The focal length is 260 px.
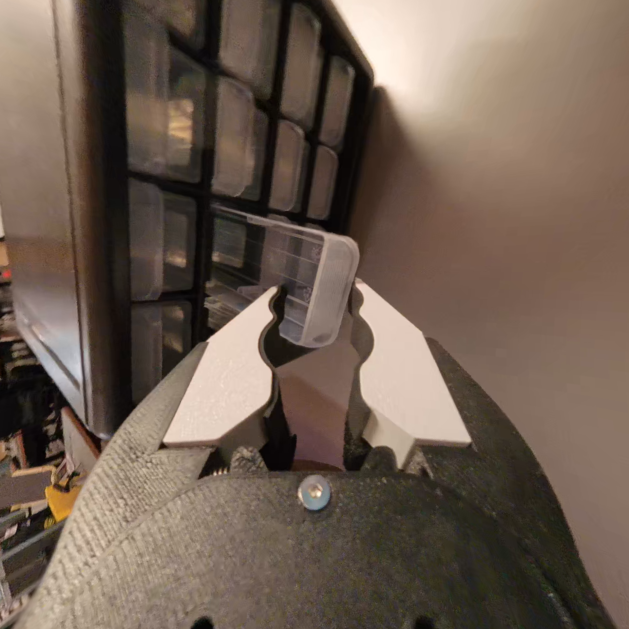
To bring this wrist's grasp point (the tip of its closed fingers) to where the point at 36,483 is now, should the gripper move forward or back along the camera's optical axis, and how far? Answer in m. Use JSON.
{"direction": "forward", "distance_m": 1.824}

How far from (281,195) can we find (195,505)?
18.4cm

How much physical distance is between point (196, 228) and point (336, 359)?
20.3cm

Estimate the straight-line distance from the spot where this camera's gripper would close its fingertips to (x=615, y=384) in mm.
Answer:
215

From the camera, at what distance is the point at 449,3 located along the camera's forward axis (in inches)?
7.87

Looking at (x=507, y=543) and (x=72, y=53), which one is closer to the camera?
(x=507, y=543)

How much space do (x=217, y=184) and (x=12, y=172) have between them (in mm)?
110

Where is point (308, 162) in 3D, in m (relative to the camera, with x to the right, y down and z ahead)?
(-0.005, -0.120, 0.207)

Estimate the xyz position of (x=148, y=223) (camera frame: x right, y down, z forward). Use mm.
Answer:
(-76, -42, 121)

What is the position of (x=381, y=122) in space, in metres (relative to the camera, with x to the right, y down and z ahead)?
(0.060, -0.174, 0.239)

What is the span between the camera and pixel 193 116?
5.17 inches

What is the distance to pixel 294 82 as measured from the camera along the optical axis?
0.166m

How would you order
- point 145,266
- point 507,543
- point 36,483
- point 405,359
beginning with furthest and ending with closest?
1. point 36,483
2. point 145,266
3. point 405,359
4. point 507,543

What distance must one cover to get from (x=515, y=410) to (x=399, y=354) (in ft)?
0.636

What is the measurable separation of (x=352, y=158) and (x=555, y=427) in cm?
27.3

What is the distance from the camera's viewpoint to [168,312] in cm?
14.9

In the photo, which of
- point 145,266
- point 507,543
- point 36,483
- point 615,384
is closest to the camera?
point 507,543

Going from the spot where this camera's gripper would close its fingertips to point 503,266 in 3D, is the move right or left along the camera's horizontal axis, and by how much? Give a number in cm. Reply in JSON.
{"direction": "right", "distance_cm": 14.6}

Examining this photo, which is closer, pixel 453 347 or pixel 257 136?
pixel 257 136

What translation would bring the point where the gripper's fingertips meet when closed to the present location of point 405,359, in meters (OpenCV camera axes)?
(0.029, 0.031, -0.067)

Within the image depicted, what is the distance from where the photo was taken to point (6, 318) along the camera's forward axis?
3862 millimetres

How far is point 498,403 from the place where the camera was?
0.219 metres

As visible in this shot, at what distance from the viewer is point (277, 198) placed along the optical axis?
18.8 cm

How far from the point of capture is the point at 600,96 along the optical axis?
0.165 m

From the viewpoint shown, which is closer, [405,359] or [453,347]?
[405,359]

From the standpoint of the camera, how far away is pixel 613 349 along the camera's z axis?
17.7 cm

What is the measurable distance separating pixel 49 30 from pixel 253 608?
0.571 ft
